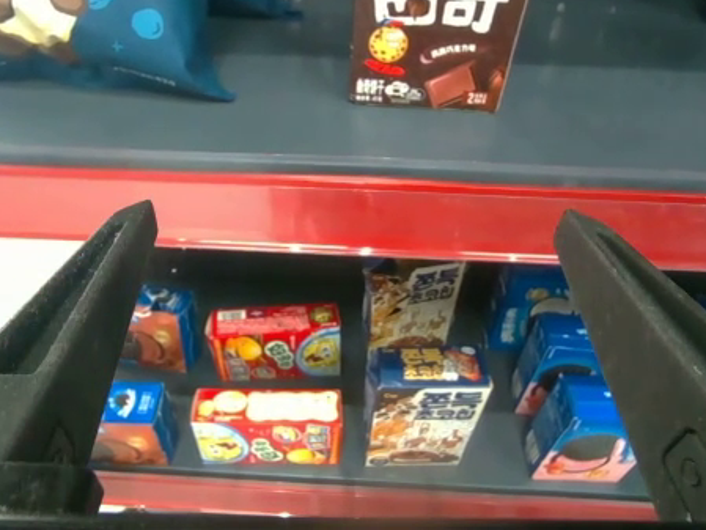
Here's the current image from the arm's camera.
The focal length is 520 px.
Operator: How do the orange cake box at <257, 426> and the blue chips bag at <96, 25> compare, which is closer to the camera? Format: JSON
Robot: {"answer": "blue chips bag"}
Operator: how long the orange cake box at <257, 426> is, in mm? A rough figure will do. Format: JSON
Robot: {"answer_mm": 152}
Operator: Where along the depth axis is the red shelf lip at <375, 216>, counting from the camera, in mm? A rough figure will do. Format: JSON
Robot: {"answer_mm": 276}
